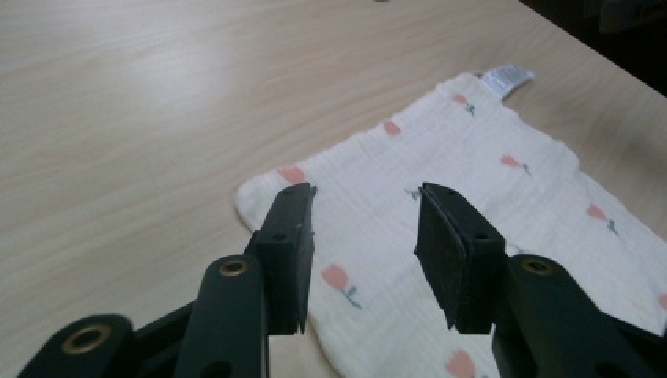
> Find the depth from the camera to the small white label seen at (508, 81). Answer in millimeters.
About 370 millimeters from the camera.
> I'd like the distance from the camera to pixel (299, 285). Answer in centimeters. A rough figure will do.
8 centimeters.
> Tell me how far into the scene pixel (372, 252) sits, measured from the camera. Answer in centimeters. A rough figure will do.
Maybe 21 centimeters.
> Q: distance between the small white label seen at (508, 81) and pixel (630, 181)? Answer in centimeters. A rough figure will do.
Just about 15 centimeters.
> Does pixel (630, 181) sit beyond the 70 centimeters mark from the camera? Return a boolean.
False
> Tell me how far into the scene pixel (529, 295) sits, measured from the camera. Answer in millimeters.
Maybe 60 millimeters.
